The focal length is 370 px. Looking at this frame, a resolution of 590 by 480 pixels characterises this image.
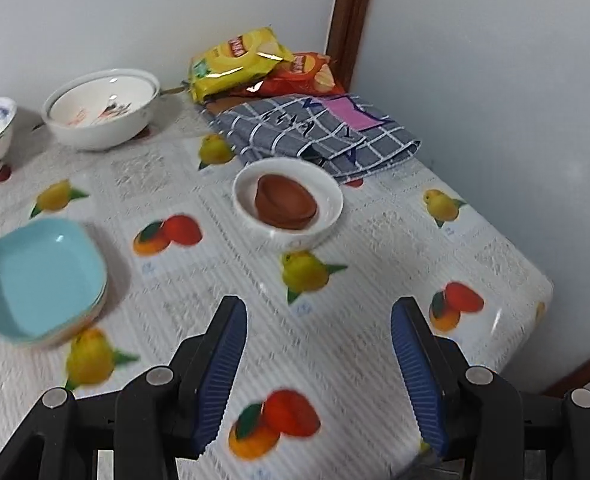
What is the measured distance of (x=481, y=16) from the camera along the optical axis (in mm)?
486

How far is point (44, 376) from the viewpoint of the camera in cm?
27.7

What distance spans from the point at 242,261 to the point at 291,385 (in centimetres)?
15.0

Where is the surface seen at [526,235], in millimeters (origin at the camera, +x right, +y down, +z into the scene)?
(425, -2, 583)

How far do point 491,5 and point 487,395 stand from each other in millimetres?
644

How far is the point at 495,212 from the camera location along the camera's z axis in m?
0.631

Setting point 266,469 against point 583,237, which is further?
point 583,237

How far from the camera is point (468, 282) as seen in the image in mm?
427

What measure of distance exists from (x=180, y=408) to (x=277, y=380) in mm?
259

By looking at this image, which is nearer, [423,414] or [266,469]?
[423,414]

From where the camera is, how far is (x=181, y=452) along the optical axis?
0.235 feet

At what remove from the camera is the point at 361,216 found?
1.572ft

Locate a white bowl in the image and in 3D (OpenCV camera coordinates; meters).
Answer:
[287, 210], at (-0.008, -0.033, 0.408)

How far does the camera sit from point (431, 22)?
0.576 metres

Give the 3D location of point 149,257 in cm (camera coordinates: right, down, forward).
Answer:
(-16.3, 2.2, 39.0)

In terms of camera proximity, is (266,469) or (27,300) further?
(27,300)

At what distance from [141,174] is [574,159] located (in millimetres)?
660

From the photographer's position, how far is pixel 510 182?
57.7cm
